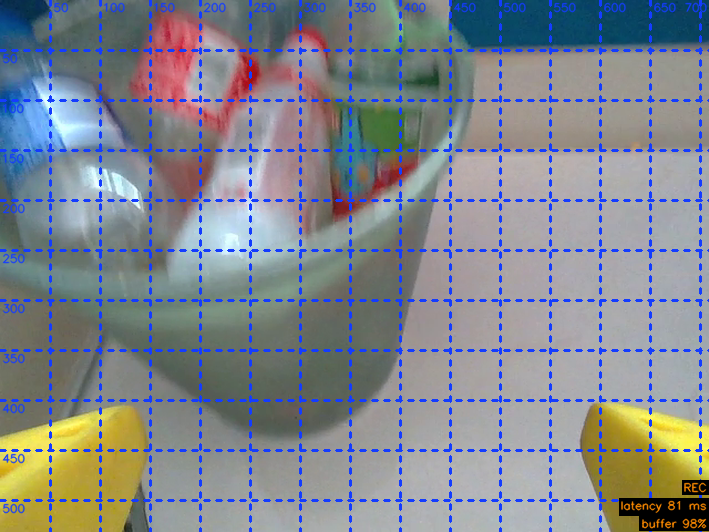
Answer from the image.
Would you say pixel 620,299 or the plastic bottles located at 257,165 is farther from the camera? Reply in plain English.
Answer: Given pixel 620,299 and the plastic bottles located at 257,165, the farther one from the lens is pixel 620,299.
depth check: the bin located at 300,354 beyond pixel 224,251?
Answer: yes
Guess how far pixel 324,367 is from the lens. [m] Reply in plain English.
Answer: In this image, the depth of pixel 324,367 is roughly 0.257 metres.
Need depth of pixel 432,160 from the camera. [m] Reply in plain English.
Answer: The camera is separated from pixel 432,160 by 0.176 metres.
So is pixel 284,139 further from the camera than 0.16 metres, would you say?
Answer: yes
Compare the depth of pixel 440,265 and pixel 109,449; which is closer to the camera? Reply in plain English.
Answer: In the depth comparison of pixel 440,265 and pixel 109,449, the closer one is pixel 109,449.
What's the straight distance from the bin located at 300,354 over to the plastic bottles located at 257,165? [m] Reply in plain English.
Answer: Measured in 3D, the distance from the bin located at 300,354 to the plastic bottles located at 257,165 is 0.098 metres.
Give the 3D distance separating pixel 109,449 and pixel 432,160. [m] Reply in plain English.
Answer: Pixel 109,449 and pixel 432,160 are 0.145 metres apart.
